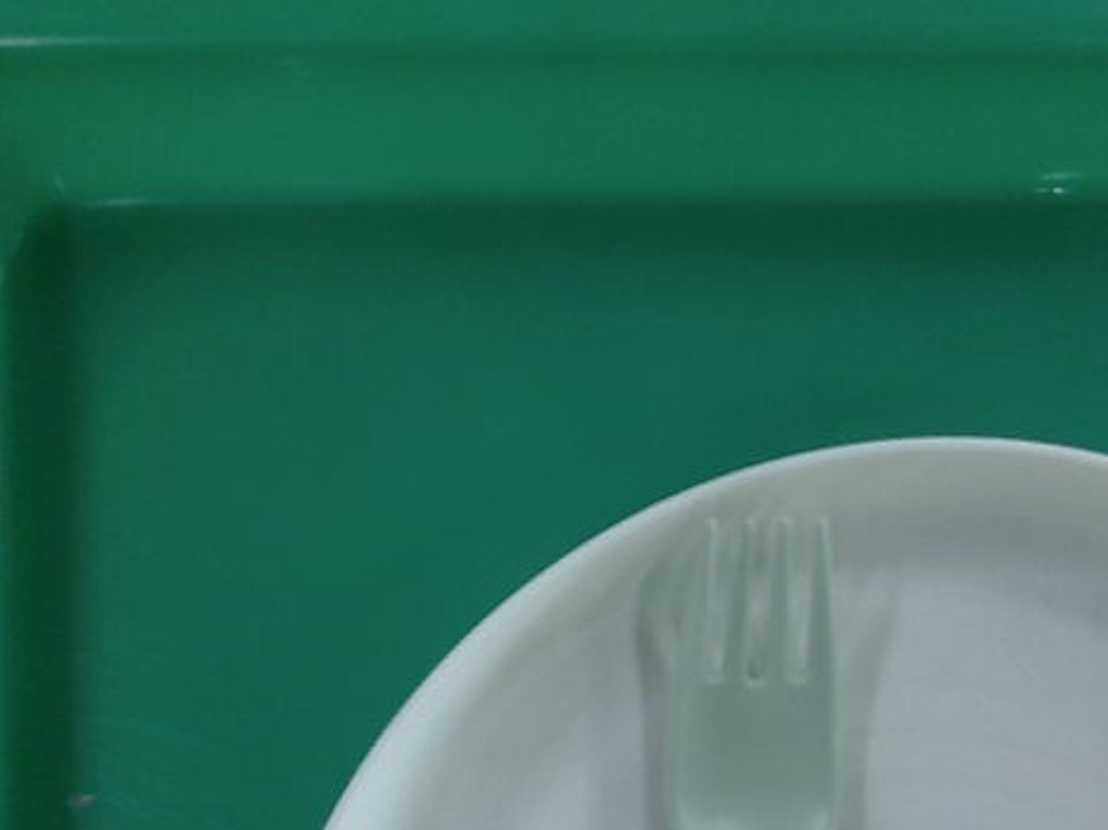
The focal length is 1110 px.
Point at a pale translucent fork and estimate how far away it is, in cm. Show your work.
Pixel: (750, 762)
Endpoints: (664, 806), (840, 806)
Size in pixels = 840 - 664 = 176 px
Actual size ~ 2.6 cm
Depth = focal length * actual size / size in pixels = 1110 * 2.6 / 176 = 16.4 cm
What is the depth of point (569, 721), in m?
0.159
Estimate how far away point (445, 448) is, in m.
0.168
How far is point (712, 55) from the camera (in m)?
0.142
